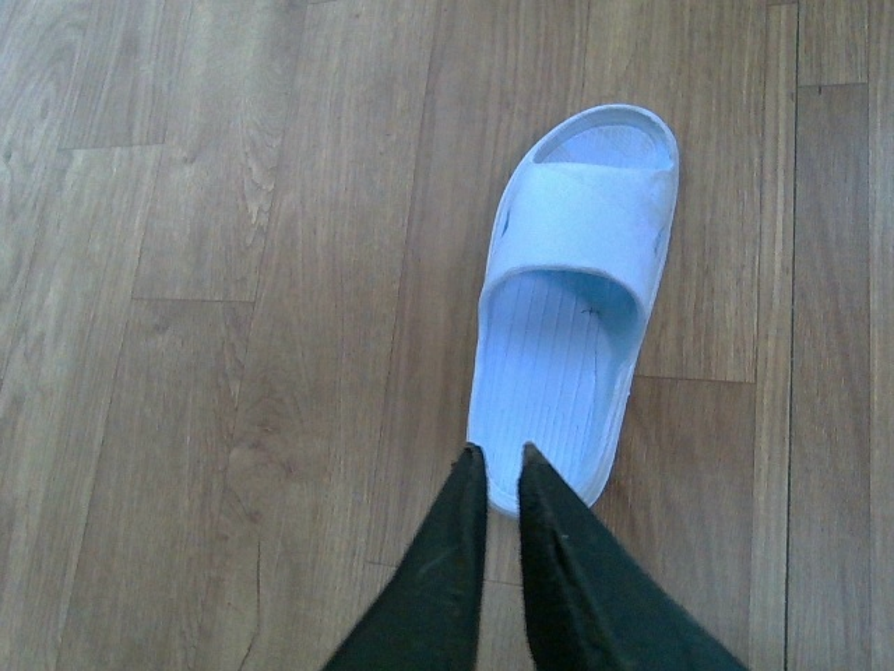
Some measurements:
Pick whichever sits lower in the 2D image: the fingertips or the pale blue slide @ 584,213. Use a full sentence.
The fingertips are lower in the 2D image.
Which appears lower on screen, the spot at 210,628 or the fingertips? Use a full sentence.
The spot at 210,628 is lower in the photo.
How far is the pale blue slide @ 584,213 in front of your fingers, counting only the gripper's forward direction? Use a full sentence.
Ignoring sideways offset, the pale blue slide @ 584,213 is ahead of the fingertips along the gripper's axis by 19.2 centimetres.
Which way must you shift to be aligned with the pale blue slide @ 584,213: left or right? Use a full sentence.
To bring the tool in line with the pale blue slide @ 584,213, nudge it right.
